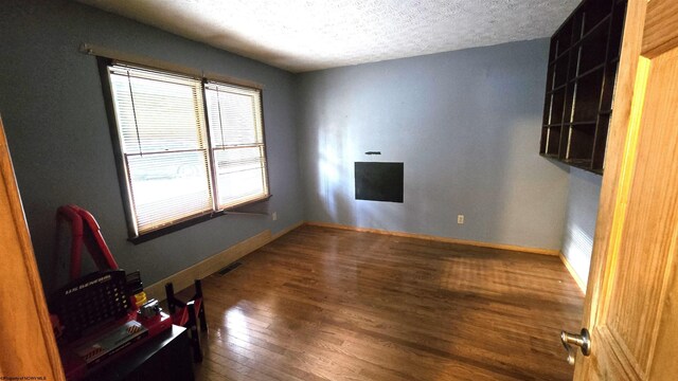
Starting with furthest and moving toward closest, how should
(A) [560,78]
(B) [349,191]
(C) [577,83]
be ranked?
(B) [349,191], (A) [560,78], (C) [577,83]

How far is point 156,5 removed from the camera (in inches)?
81.2

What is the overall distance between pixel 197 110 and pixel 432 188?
302cm

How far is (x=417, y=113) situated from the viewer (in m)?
3.69

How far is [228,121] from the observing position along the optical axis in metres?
3.24

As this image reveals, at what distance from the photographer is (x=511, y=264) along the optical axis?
123 inches

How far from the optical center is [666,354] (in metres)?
0.46

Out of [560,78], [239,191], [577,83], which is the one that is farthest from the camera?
[239,191]

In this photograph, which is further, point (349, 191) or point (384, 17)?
point (349, 191)

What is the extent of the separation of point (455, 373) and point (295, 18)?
2.92 m

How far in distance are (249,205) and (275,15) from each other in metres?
2.23

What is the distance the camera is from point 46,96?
184 centimetres

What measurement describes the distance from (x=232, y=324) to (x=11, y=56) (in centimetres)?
231

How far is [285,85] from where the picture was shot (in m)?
4.17

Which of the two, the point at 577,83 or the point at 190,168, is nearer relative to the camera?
the point at 577,83

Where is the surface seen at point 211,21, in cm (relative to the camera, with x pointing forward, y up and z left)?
(236, 145, 110)

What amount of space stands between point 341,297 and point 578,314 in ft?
6.39

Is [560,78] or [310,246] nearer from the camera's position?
[560,78]

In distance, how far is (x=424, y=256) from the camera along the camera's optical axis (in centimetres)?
337

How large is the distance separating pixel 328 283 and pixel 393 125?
230 cm

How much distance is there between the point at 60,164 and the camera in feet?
6.34

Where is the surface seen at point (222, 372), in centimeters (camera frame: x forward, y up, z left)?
(179, -118, 76)

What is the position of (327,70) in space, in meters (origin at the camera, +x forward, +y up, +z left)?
(4.13, 1.81, 0.17)
